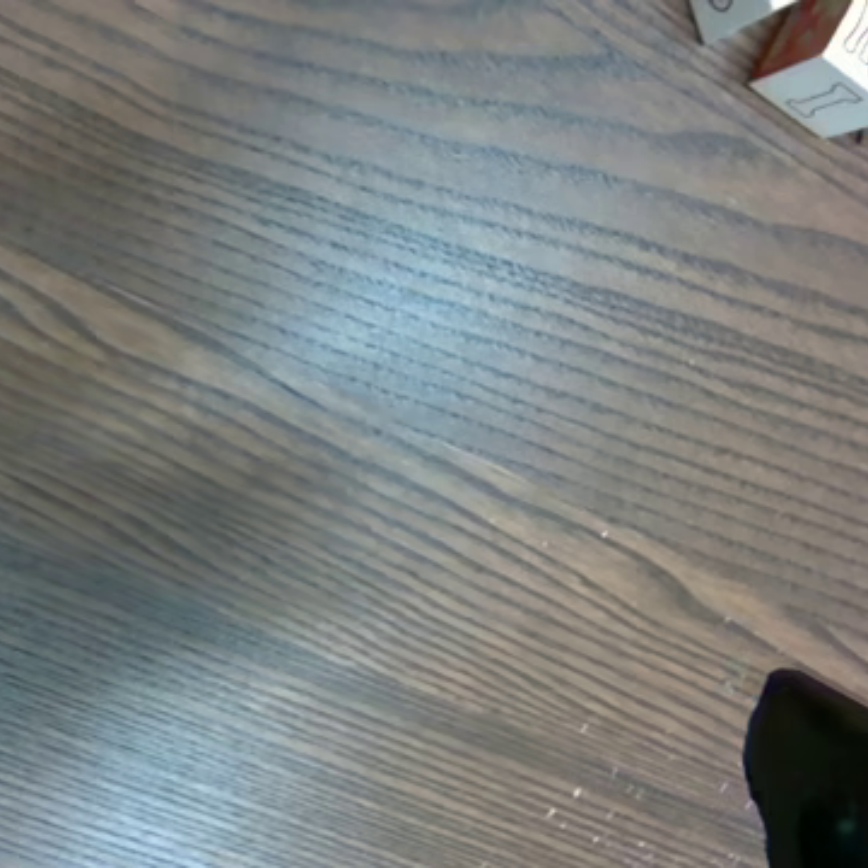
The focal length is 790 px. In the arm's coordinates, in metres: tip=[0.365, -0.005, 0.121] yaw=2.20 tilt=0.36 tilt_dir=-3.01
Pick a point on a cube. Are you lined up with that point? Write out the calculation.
Cube: pixel (845, 71)
Where the gripper would land: (246, 489)
Offset right in the picture ≈ 0.152 m
Offset up in the picture ≈ 0.113 m
Picture right, in the arm's axes = (cos(yaw), sin(yaw)) = (cos(2.20), sin(2.20)) = (-0.589, 0.808)
Picture up, in the arm's axes = (-sin(yaw), cos(yaw)) = (-0.808, -0.589)
Move = offset right * picture right + offset up * picture up = 0.152 * (-0.589, 0.808) + 0.113 * (-0.808, -0.589) = (-0.181, 0.056) m
Goal = tip + move = (0.365, -0.005) + (-0.181, 0.056) = (0.184, 0.051) m
Length of the move = sqrt((-0.181)^2 + 0.056^2) = 0.189 m
Lined up (within 0.02 m)? 0.189 >= 0.02, so no
